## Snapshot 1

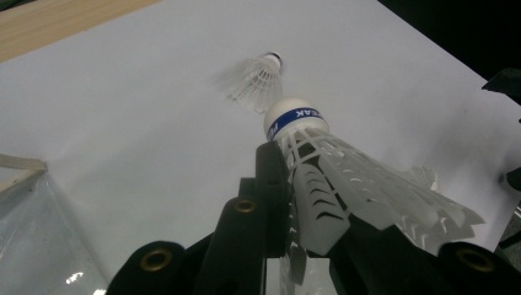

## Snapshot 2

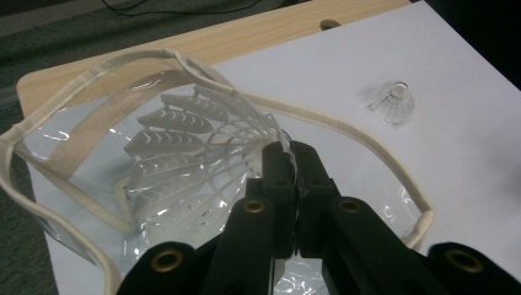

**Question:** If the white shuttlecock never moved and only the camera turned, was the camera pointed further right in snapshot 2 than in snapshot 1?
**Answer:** No.

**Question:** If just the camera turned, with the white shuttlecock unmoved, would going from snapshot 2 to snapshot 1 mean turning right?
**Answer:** Yes.

